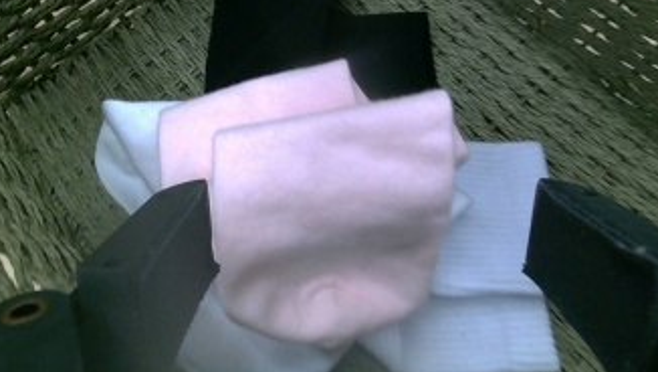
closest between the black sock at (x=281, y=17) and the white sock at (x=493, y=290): white sock
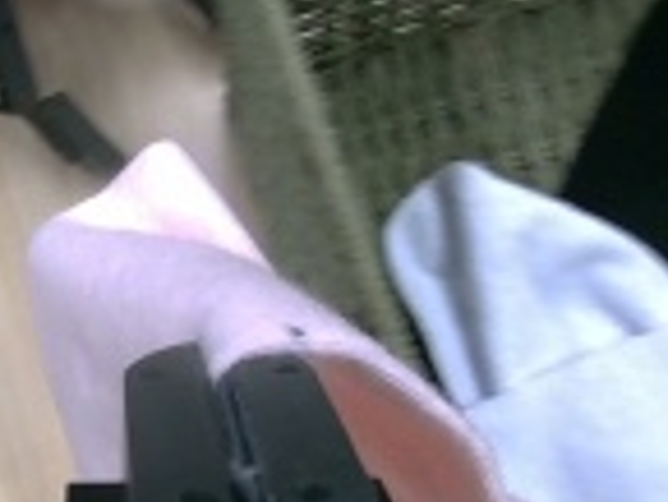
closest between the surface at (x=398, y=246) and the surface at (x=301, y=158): surface at (x=301, y=158)
